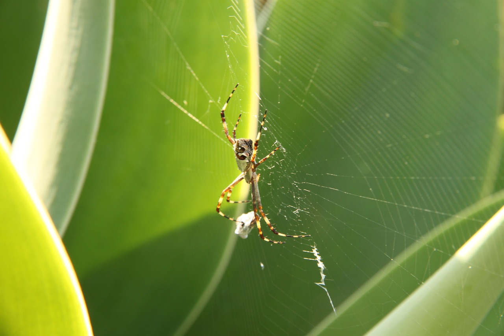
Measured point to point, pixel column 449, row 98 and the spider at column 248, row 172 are 6.5 cm apart.
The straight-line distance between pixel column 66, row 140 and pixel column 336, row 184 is 6.8 cm.
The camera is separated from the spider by 18.2 cm.
